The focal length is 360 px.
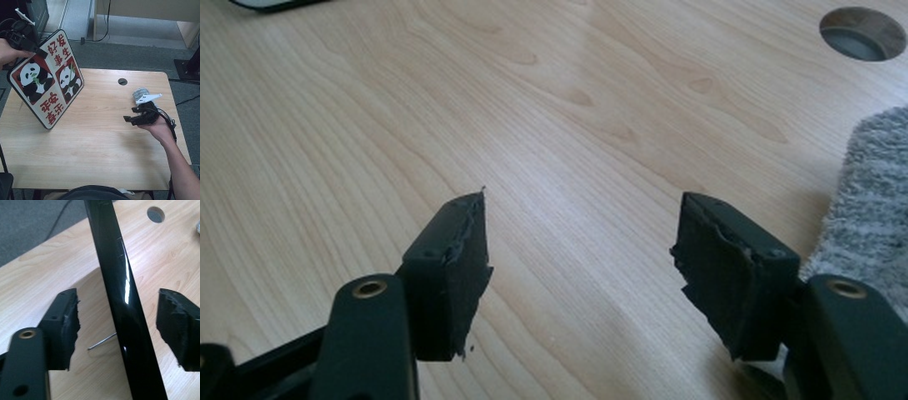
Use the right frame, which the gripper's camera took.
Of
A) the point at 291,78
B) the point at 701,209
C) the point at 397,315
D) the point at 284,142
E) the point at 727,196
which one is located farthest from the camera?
the point at 291,78

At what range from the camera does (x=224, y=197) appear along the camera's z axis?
209mm

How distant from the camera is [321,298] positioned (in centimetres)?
17.8

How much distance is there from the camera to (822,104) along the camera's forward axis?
0.682 ft

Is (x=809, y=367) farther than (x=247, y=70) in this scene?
No

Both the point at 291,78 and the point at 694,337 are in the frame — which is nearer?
the point at 694,337

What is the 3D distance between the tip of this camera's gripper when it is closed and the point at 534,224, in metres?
0.078

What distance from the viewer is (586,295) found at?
0.170 meters

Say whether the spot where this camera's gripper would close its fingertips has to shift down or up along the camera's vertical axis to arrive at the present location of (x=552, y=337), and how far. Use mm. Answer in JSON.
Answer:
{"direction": "down", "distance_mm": 56}

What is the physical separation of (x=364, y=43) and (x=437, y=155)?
12.2 centimetres

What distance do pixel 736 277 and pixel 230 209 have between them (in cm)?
25.8

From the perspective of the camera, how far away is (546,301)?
17.0 cm

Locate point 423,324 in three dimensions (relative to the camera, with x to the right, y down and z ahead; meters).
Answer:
(-0.026, 0.024, 0.071)

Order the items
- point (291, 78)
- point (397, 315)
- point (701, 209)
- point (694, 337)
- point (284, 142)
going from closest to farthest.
point (397, 315)
point (701, 209)
point (694, 337)
point (284, 142)
point (291, 78)

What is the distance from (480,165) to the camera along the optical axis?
0.206 meters

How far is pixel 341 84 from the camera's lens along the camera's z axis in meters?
0.242

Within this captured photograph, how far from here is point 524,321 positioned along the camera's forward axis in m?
0.167

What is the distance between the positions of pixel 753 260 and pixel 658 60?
19.3 centimetres

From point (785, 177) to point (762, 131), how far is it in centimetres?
3.1

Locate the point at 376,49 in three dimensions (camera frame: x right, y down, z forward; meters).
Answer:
(-0.125, -0.107, 0.255)

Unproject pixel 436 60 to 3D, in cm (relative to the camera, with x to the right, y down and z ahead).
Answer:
(-7.9, -9.5, 24.6)

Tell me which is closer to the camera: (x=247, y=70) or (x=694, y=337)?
(x=694, y=337)

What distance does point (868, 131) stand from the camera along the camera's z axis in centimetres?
15.2

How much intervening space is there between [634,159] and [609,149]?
15mm

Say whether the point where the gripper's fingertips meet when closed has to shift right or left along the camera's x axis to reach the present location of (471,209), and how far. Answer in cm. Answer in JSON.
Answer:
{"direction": "left", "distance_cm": 2.9}

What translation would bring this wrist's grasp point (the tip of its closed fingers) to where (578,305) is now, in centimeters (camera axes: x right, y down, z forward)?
(0.3, 4.3, 5.6)

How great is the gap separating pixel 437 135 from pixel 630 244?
12.9 centimetres
